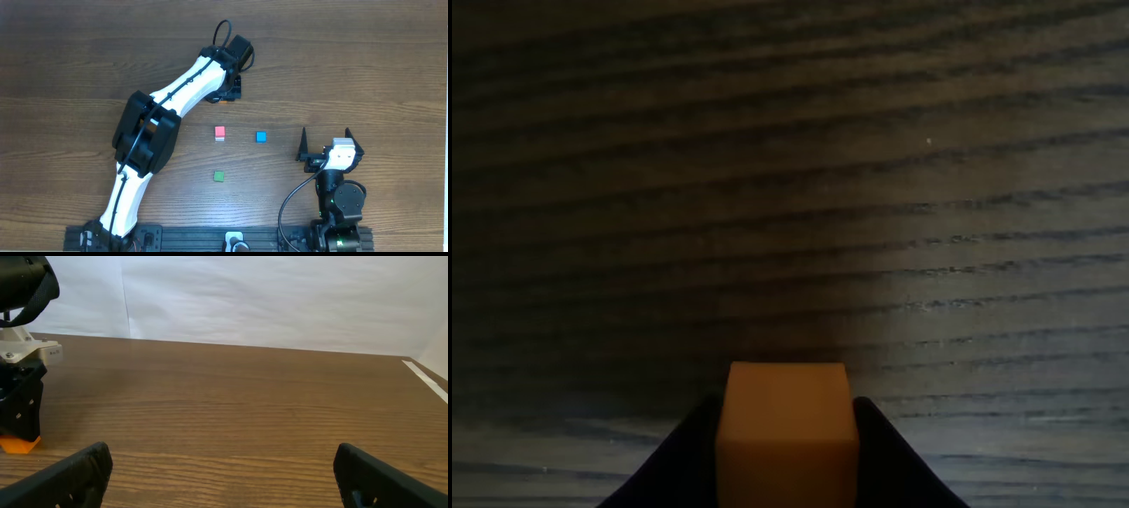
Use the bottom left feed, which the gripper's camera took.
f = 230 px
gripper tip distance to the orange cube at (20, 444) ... 31.7 cm
